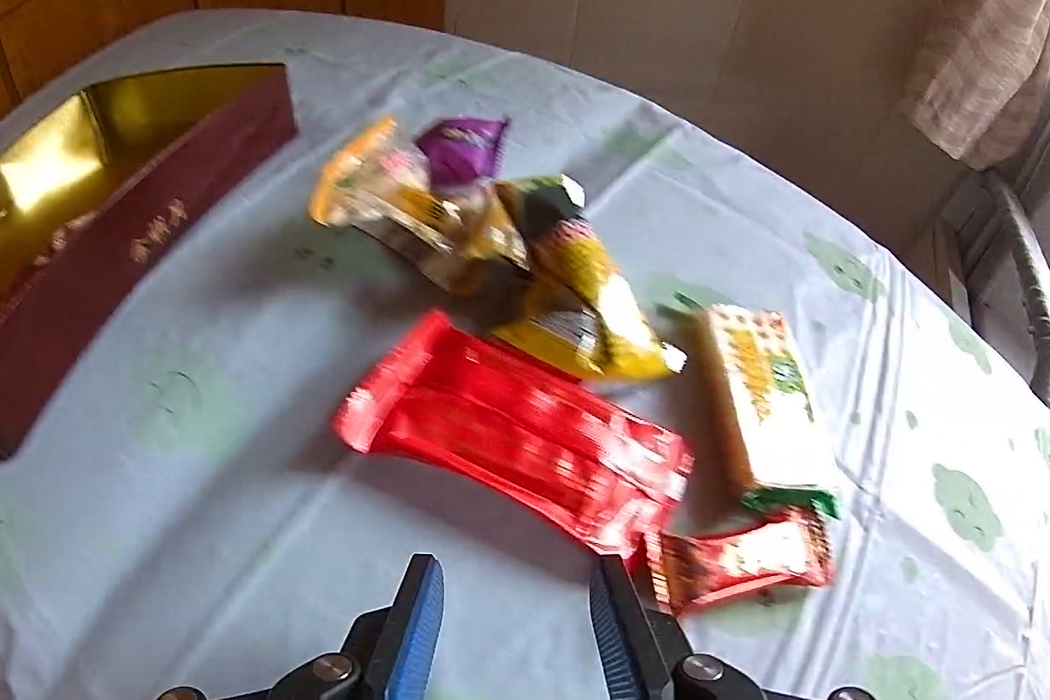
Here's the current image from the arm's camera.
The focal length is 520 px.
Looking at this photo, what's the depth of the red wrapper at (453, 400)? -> 17.8 centimeters
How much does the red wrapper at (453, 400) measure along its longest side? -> 11.6 centimeters
